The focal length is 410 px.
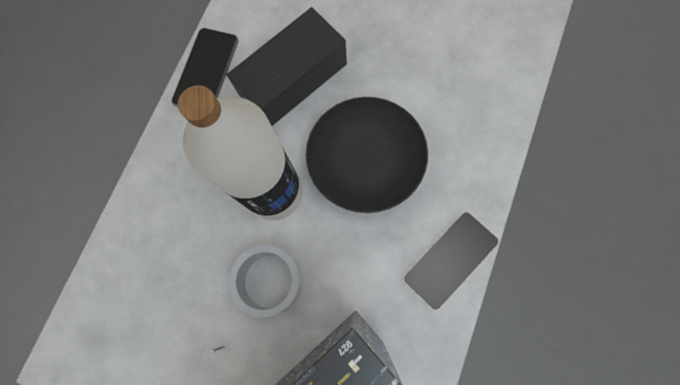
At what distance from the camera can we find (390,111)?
2.053 feet

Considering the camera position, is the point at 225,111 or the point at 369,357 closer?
the point at 369,357

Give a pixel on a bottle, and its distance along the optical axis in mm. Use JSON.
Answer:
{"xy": [239, 152], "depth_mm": 378}

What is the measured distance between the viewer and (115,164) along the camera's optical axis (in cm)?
134.2

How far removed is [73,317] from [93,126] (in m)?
0.971

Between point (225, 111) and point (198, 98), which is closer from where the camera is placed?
point (198, 98)

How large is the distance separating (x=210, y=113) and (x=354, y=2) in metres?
0.472

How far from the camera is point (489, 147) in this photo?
634 millimetres

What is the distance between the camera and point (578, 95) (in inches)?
52.14

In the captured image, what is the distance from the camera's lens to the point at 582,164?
1.273 m

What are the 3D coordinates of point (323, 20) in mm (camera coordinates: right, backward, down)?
(-24, -618, -256)

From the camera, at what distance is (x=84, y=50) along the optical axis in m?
1.444

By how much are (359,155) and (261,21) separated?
0.292 meters

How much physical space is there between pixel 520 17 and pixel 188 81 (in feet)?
1.822

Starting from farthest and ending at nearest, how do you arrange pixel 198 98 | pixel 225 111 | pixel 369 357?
1. pixel 225 111
2. pixel 198 98
3. pixel 369 357

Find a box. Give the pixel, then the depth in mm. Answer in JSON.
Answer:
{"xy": [290, 65], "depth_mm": 603}

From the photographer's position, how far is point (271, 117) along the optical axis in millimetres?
633

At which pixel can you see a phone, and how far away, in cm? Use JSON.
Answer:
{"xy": [207, 62], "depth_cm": 68.0}

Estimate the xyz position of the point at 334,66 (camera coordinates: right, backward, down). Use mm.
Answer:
(-8, -652, -197)

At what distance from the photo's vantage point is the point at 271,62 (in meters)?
0.605
